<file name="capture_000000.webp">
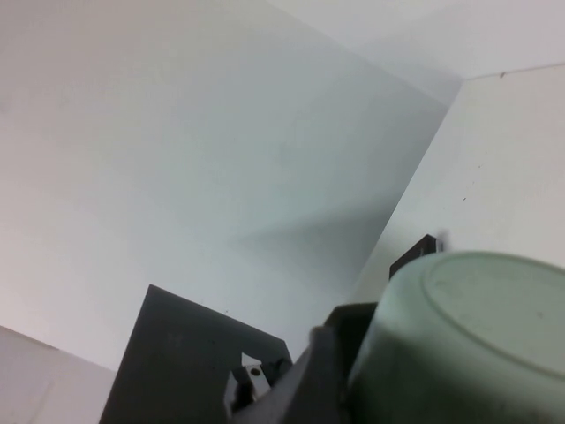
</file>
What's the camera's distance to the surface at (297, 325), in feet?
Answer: approx. 4.4 feet
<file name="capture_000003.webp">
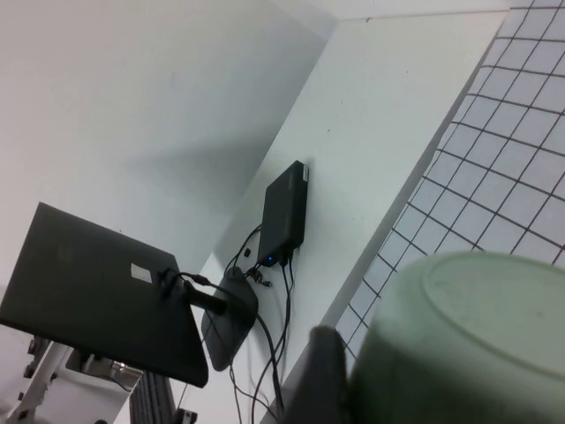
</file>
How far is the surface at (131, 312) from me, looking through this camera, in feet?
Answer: approx. 2.8 feet
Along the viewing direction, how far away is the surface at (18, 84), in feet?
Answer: approx. 4.0 feet
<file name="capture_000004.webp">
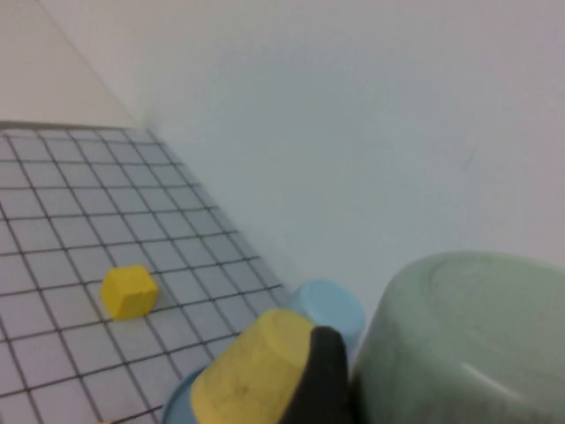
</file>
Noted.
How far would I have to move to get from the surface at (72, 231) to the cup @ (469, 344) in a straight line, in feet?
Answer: approx. 1.7 feet
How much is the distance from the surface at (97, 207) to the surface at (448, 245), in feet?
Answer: approx. 1.2 feet
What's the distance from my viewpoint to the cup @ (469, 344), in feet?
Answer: approx. 0.3 feet
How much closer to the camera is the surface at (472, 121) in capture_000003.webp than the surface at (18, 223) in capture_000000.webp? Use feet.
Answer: 1.8 feet
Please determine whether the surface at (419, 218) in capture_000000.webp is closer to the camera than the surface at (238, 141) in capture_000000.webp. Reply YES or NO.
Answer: YES
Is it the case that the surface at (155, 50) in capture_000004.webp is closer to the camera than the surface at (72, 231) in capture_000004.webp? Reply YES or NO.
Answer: NO
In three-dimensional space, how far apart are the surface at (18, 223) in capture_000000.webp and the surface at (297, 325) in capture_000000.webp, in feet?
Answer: approx. 2.3 feet
